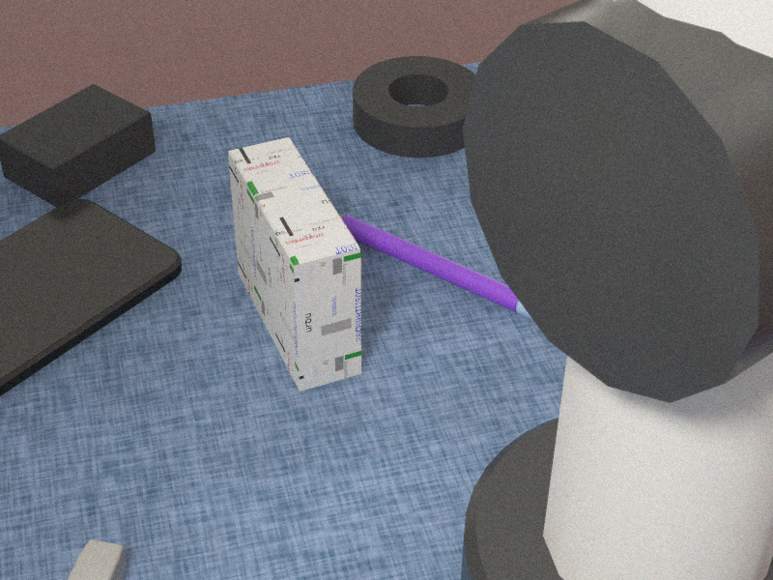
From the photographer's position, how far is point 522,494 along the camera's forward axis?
0.471 m

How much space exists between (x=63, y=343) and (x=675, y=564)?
11.26 inches

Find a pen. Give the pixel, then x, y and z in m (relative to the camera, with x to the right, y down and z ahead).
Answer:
[434, 264], at (0.022, -0.012, 0.610)

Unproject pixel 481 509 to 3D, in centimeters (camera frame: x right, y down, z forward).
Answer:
(3.3, 7.7, 46.6)

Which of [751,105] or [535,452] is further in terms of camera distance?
[535,452]

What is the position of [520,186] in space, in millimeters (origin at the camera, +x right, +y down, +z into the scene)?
(35, -27, 345)

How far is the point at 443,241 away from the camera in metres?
0.636

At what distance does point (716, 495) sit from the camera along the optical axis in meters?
0.387

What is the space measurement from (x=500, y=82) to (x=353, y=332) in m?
0.229

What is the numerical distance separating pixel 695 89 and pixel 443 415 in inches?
11.13

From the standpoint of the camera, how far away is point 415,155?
2.253ft

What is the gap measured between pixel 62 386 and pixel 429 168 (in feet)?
0.737

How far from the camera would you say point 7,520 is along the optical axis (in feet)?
1.656

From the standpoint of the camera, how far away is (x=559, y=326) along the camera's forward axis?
14.04 inches

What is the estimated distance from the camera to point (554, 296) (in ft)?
1.158

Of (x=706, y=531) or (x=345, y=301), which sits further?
(x=345, y=301)

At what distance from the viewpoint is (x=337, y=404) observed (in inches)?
21.76

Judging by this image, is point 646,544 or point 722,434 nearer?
point 722,434
